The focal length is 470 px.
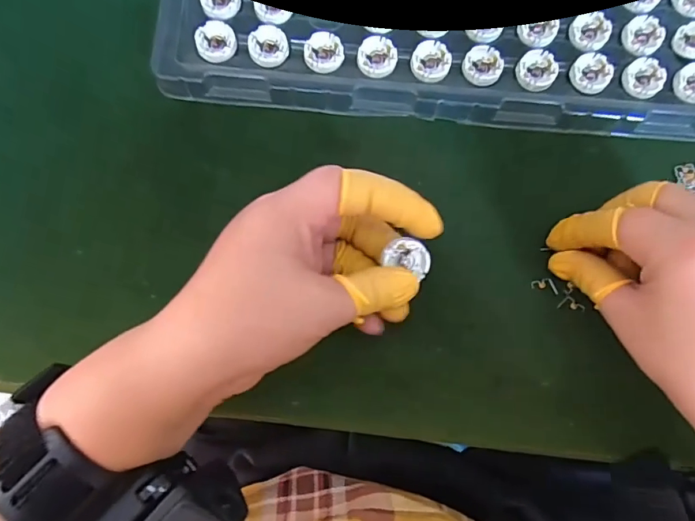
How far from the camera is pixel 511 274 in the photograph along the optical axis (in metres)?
0.262

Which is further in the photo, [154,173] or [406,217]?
[154,173]

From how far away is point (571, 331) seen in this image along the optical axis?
258 mm

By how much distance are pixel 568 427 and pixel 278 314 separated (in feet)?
0.572

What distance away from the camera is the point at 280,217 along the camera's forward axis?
19.1 centimetres

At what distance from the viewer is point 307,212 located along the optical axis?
19.4 cm

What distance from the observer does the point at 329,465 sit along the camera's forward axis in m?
0.332

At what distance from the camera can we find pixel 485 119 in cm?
27.2

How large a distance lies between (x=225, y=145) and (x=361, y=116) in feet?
0.277

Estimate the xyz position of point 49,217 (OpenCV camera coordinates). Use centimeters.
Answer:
(-16.8, -2.4, 26.4)

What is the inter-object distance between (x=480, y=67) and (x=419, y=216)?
0.118 meters

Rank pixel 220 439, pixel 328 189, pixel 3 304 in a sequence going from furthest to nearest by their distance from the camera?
pixel 220 439, pixel 3 304, pixel 328 189

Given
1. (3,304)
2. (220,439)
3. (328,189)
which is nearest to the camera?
(328,189)

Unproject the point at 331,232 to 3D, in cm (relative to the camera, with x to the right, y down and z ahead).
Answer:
(-0.8, -1.4, 23.1)

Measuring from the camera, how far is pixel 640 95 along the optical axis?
0.895ft

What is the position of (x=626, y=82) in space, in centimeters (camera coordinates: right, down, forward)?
(16.5, -10.6, 27.3)

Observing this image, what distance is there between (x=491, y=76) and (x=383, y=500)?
0.792ft

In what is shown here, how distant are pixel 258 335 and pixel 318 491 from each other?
117 millimetres

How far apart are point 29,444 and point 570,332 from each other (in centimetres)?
25.6

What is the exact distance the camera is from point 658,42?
0.274 m

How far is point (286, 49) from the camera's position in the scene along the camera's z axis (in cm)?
27.2

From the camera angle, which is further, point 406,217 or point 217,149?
point 217,149
